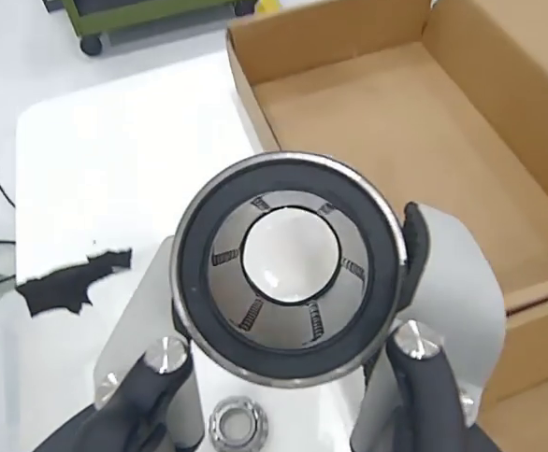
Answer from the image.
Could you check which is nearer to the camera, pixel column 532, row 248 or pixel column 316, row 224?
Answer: Pixel column 316, row 224.
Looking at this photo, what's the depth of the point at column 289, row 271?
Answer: Around 4.1 inches.
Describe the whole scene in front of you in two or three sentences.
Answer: Your gripper is holding a ring-shaped part with a metallic rim and a dark inner band over a white tabletop. A smaller round metal part sits on the table below it, and a ragged black patch is visible on the left. An open cardboard box is on the right, and part of a green wheeled cart is visible at the top.
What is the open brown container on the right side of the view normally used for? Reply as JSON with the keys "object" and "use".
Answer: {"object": "cardboard box", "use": "holding, storing or shipping items"}
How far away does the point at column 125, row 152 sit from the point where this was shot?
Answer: Around 16.6 inches.
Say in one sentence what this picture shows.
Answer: A round, hollow part with a dark inner ring is held between two gripper fingers above a white table, with an open cardboard box beside it.
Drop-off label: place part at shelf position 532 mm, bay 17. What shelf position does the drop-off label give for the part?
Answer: The label gives a shelf position of 532 mm.
